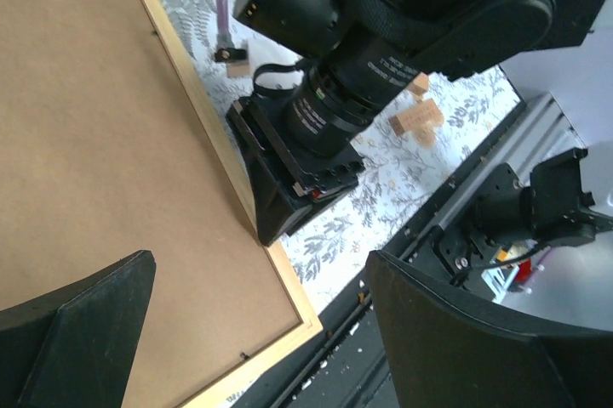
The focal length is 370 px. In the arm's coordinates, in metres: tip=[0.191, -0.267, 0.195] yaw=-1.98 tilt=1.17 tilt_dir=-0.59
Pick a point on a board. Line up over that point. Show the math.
Board: at (73, 169)
Where the gripper would land: (178, 280)
Error right in the image ≈ -0.091 m
Error up in the image ≈ 0.087 m
Image right, in the arm's axes = (cos(yaw), sin(yaw)) = (cos(-1.98), sin(-1.98)) = (-0.398, -0.917)
Image up, in the arm's axes = (-sin(yaw), cos(yaw)) = (0.917, -0.398)
Move = error right × image right + error up × image up = -0.091 × (-0.398, -0.917) + 0.087 × (0.917, -0.398) = (0.116, 0.049) m
Goal = tip + move = (0.191, -0.267) + (0.116, 0.049) = (0.307, -0.218) m
Distance to move = √(0.116² + 0.049²) = 0.126 m
Already lined up (within 0.02 m)? 0.126 ≥ 0.02, so no
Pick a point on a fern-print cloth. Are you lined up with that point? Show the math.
Fern-print cloth: at (409, 169)
Where the gripper would land: (178, 280)
Error right in the image ≈ 0.273 m
Error up in the image ≈ 0.143 m
Image right, in the arm's axes = (cos(yaw), sin(yaw)) = (cos(-1.98), sin(-1.98)) = (-0.398, -0.917)
Image up, in the arm's axes = (-sin(yaw), cos(yaw)) = (0.917, -0.398)
Move = error right × image right + error up × image up = 0.273 × (-0.398, -0.917) + 0.143 × (0.917, -0.398) = (0.022, -0.307) m
Goal = tip + move = (0.191, -0.267) + (0.022, -0.307) = (0.213, -0.574) m
Distance to move = √(0.022² + (-0.307)²) = 0.308 m
Lined up (within 0.02 m)? 0.308 ≥ 0.02, so no
